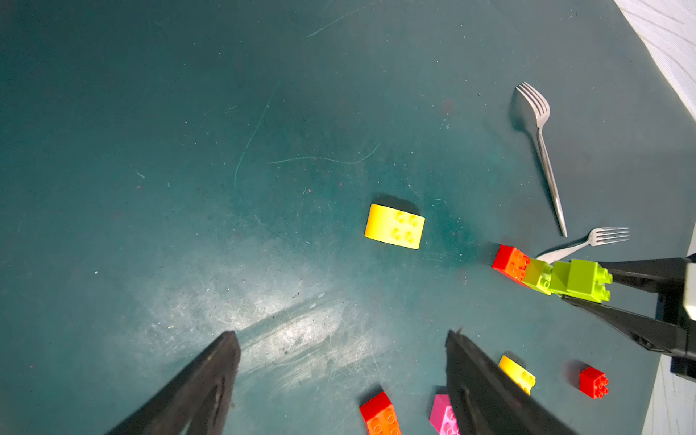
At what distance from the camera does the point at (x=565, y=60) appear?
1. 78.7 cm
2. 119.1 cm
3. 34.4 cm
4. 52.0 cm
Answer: 3
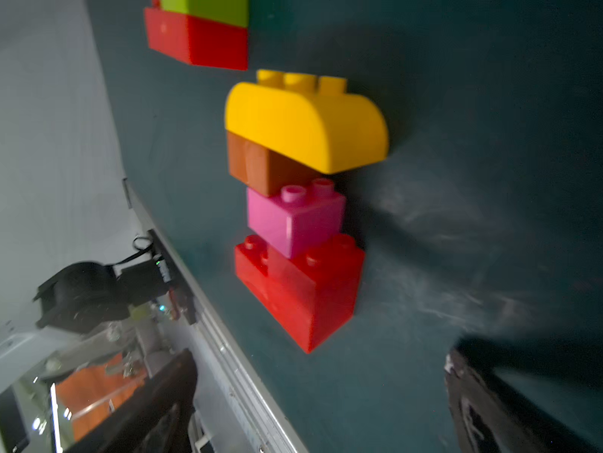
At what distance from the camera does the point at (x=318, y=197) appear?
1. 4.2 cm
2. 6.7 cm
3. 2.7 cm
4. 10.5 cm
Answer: 4
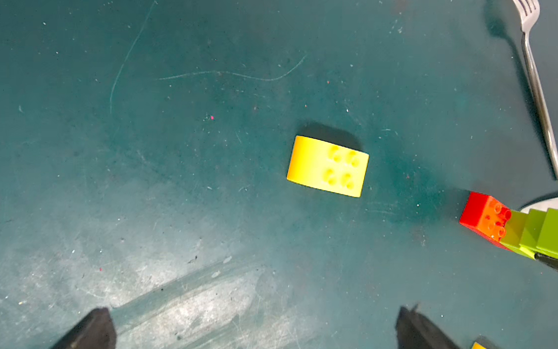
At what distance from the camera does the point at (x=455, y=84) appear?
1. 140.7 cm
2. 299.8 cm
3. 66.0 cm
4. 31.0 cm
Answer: 4
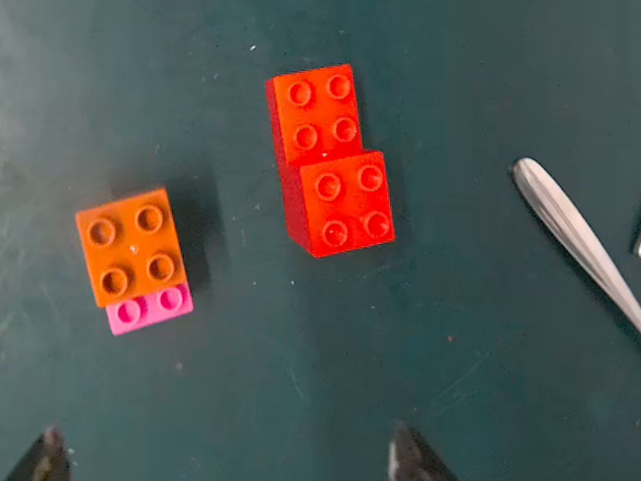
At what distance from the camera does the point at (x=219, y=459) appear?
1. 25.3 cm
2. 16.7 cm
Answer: 1
